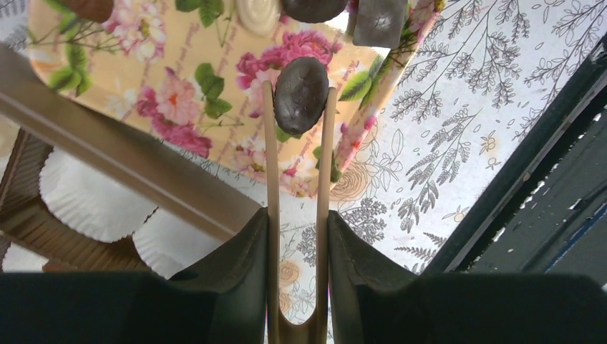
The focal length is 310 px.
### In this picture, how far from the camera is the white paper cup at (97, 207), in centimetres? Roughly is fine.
25 cm

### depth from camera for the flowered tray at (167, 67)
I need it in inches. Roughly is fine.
8 in

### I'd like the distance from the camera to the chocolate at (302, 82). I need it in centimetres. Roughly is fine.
13 cm

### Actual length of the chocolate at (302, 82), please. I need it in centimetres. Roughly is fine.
3 cm

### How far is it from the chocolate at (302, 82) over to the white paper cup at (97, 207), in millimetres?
212 mm

